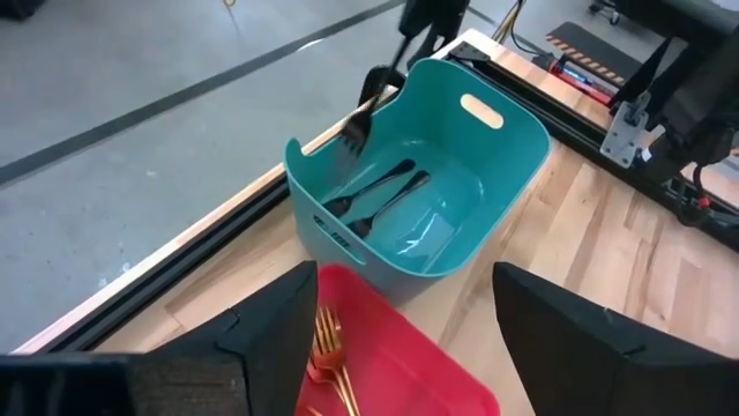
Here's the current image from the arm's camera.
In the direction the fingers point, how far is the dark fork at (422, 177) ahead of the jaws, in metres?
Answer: About 0.382 metres.
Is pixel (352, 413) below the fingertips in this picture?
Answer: Yes.
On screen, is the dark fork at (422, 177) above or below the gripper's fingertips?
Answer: Above.
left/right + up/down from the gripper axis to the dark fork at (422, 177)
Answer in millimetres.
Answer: 53 millimetres right / 70 millimetres down.
